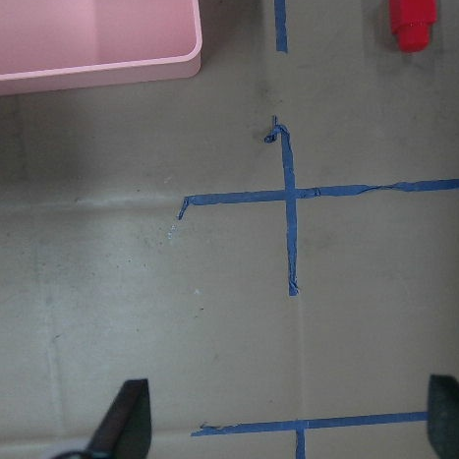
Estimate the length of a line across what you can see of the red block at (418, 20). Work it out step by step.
Physical span ≈ 3.9 cm
Edge pixels: (390, 20), (435, 20)
Span in pixels = 435 - 390 = 45 px
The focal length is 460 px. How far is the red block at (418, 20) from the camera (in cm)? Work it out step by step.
Distance from the camera = focal length * physical span / span in pixels = 460 * 3.9 / 45 = 39.9 cm
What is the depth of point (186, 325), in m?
0.461
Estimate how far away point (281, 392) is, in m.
0.472
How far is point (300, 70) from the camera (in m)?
0.434
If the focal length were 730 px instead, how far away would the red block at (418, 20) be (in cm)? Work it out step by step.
Distance from the camera = focal length * physical span / span in pixels = 730 * 3.9 / 45 = 63.3 cm
